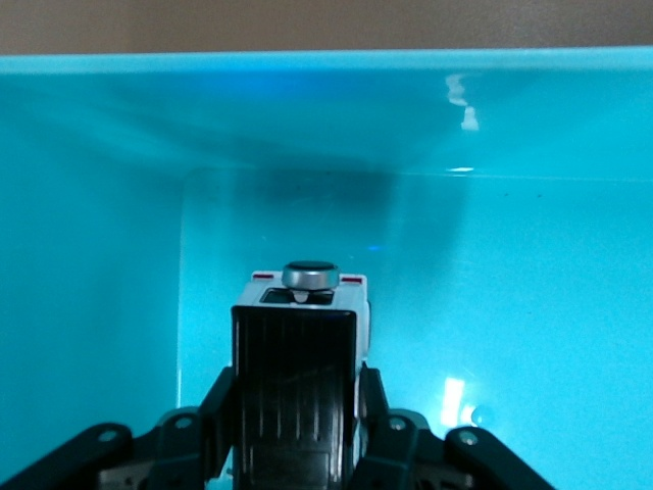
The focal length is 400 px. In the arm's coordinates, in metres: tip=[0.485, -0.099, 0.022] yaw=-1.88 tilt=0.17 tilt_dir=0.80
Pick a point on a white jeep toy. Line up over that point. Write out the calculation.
White jeep toy: at (306, 296)
Spot straight below the gripper: (303, 390)
Gap right in the picture ~ 0.007 m
Gap up in the picture ~ 0.043 m
Picture right, in the arm's axes = (cos(yaw), sin(yaw)) = (cos(-1.88), sin(-1.88)) = (-0.304, -0.953)
Picture up, in the arm's axes = (-sin(yaw), cos(yaw)) = (0.953, -0.304)
Move = gap right * picture right + gap up * picture up = 0.007 * (-0.304, -0.953) + 0.043 * (0.953, -0.304) = (0.039, -0.020) m
Goal = tip + move = (0.485, -0.099) + (0.039, -0.020) = (0.524, -0.119) m
Distance to move = sqrt(0.039**2 + (-0.020)**2) = 0.044 m
Lined up to begin with (within 0.02 m)? 0.044 >= 0.02, so no
